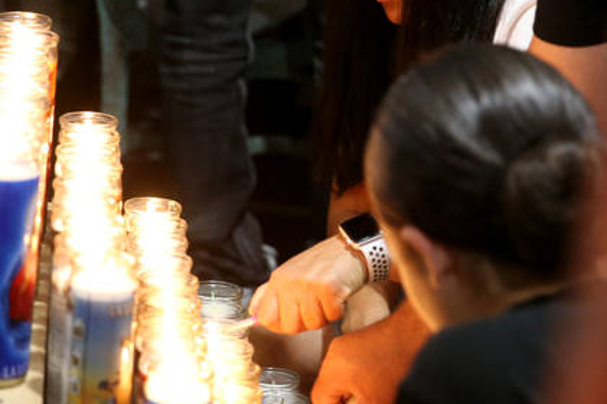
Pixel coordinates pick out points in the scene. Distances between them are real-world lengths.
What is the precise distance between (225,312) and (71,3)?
2848mm

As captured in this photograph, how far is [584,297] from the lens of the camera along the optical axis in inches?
54.8

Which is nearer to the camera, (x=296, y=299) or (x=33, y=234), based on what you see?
(x=33, y=234)

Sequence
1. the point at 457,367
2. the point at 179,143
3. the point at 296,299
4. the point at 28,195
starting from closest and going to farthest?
the point at 457,367 < the point at 28,195 < the point at 296,299 < the point at 179,143

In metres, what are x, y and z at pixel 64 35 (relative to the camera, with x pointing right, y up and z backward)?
(-0.73, 0.51, -4.94)

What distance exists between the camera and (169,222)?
2284 millimetres

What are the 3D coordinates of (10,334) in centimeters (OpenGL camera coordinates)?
(-33, -15, -185)

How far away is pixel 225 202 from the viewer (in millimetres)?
3790

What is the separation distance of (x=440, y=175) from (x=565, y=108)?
0.13 m

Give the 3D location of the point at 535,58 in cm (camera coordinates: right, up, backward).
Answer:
(21, 13, -147)

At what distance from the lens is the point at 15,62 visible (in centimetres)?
230

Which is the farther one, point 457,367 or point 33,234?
point 33,234

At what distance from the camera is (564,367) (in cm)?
131

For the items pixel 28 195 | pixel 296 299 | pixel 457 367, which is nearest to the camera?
pixel 457 367

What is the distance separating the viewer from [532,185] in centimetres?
140

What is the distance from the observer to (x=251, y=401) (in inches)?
78.7

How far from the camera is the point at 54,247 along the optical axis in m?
1.97

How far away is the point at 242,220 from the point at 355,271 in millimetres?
1432

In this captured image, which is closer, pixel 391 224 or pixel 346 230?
pixel 391 224

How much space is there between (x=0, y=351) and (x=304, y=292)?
25.1 inches

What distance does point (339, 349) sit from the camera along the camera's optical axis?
7.62ft

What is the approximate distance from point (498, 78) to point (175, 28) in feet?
8.05

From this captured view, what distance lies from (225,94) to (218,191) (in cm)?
23
